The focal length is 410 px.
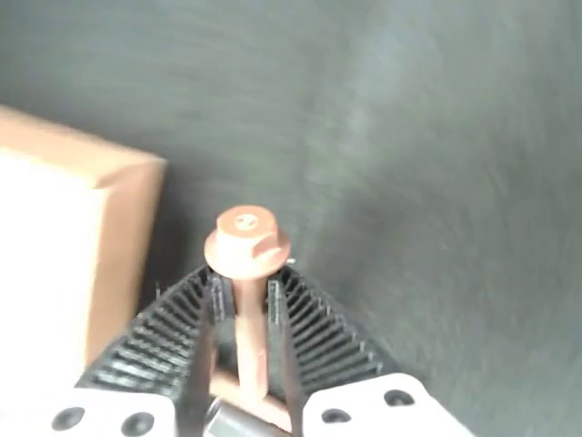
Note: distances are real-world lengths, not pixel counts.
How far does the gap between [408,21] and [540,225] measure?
0.088m

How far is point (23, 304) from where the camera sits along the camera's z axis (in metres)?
0.209

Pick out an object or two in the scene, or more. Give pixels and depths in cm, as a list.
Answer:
- copper bolt (246, 247): 11.0 cm
- cardboard box (64, 237): 19.1 cm

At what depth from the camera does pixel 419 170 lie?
154mm

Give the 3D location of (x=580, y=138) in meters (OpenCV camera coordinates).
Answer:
(0.099, -0.027, 0.141)

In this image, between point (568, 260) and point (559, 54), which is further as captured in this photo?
point (568, 260)

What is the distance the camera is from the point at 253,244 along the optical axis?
11.0 centimetres

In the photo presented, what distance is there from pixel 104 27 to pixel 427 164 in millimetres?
133

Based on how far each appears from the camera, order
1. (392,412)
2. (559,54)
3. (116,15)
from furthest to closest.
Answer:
(116,15), (559,54), (392,412)

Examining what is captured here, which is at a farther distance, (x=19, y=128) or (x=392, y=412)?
(x=19, y=128)

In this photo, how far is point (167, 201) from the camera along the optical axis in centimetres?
17.7

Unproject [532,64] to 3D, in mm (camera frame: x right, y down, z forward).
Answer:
(80, -51, 136)

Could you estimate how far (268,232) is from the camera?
0.112 metres

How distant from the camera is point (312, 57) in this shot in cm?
14.7

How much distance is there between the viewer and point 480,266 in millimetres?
161

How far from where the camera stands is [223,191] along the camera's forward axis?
0.171 metres

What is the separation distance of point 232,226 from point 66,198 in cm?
11.0

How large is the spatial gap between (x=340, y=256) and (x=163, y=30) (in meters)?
0.111
